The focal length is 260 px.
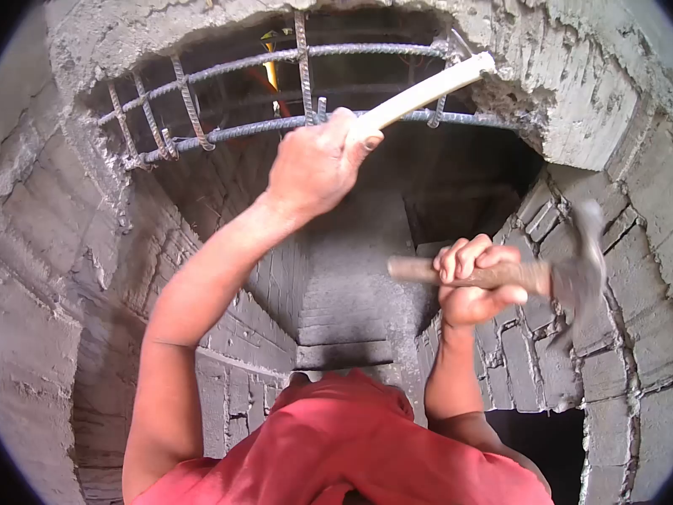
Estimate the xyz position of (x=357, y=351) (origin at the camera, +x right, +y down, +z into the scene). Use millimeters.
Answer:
(143, 687, 1691)

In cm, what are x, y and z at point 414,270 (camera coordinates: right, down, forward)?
(10.9, 2.5, 34.8)

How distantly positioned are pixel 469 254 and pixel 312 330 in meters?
1.89

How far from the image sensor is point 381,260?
3.02 meters

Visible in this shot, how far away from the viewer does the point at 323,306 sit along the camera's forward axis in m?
2.44

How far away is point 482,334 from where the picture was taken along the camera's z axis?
3.688ft

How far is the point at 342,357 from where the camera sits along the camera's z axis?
5.492 feet

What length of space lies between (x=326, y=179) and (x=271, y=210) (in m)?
0.07

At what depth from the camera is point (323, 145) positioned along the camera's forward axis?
0.743ft

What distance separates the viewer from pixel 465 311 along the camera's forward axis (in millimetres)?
242

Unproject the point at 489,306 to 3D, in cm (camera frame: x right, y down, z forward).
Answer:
(15.0, 5.4, 21.7)

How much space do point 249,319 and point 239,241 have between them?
2.634ft

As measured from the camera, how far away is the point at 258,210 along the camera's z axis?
26.6 cm

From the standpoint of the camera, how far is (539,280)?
172 mm

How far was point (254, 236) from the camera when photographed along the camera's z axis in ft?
0.85
